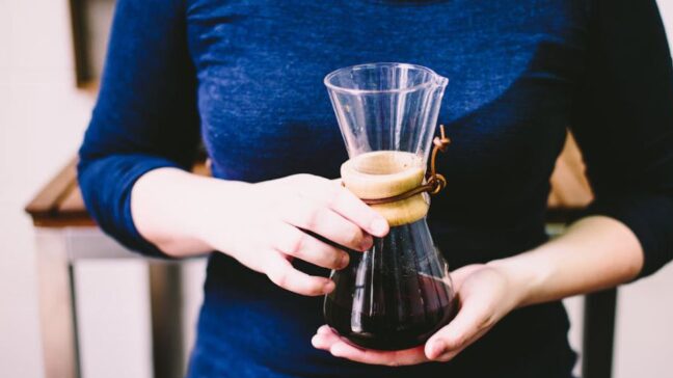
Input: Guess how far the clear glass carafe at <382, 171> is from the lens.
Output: The clear glass carafe at <382, 171> sits 856 millimeters from the camera.
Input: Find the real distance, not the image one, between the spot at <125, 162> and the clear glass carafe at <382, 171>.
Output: In the real scene, the spot at <125, 162> and the clear glass carafe at <382, 171> are separated by 318 millimeters, point to point.
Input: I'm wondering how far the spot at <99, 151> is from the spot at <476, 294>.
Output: The distance from the spot at <476, 294> to the spot at <99, 151> is 407 millimeters.
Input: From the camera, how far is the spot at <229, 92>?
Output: The distance from the camera to the spot at <229, 92> is 999 millimeters.
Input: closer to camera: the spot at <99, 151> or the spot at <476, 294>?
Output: Comparing how far the spot at <99, 151> and the spot at <476, 294> are from the camera, the nearer is the spot at <476, 294>.
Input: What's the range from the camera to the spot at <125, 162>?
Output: Seen from the camera, the spot at <125, 162> lies at a depth of 1065 millimeters.
